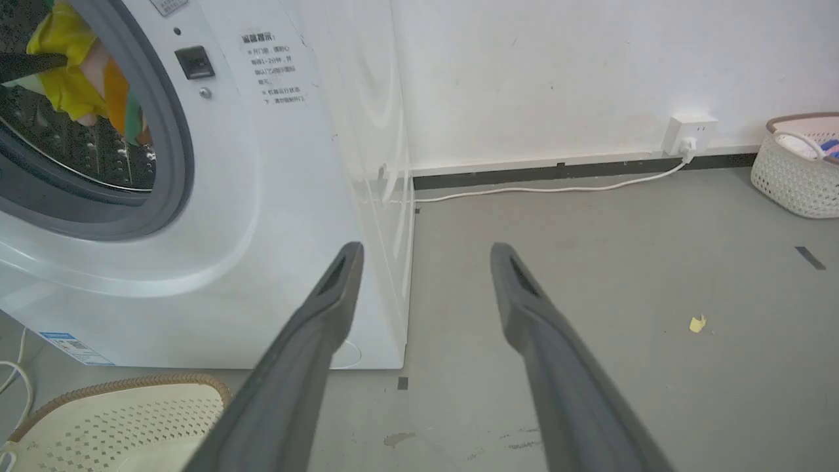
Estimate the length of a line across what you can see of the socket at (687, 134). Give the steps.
True size ≈ 10.5 cm
Opposite edges: (667, 129), (709, 140)
Size in pixels = sqrt((709 - 667)^2 + (140 - 129)^2) = 43 px
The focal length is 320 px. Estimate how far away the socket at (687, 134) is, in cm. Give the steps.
Distance from the camera = focal length * true size / size in pixels = 320 * 10.5 / 43 = 78.1 cm
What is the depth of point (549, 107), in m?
0.74
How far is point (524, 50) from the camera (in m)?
0.67
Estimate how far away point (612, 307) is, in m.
0.58
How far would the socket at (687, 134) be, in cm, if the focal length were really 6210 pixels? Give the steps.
Distance from the camera = focal length * true size / size in pixels = 6210 * 10.5 / 43 = 1516.4 cm
